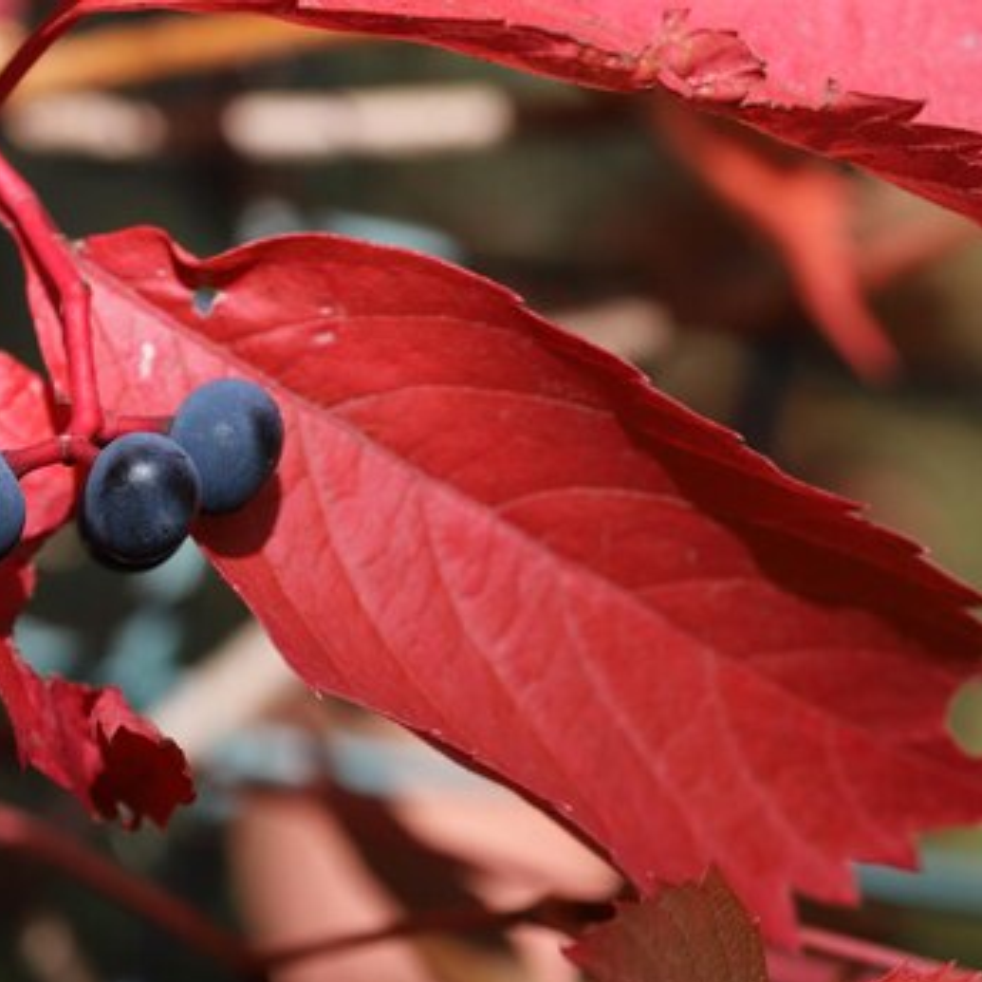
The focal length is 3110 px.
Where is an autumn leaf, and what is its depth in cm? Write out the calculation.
Location: (562, 573)
Edge pixels: (83, 249), (972, 821)
Size in the image = √((972 − 83)² + (821 − 249)²) = 1057 px
Real size ≈ 5.7 cm
Depth = focal length × real size ÷ size in the image = 3110 × 5.7 ÷ 1057 = 16.8 cm
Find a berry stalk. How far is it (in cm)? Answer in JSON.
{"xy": [38, 257], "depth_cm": 16.2}
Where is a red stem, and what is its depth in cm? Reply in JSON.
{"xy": [49, 855], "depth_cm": 20.6}
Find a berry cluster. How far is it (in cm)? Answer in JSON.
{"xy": [115, 485], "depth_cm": 15.1}
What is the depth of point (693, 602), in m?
0.172
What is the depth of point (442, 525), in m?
0.168
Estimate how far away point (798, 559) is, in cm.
17.0
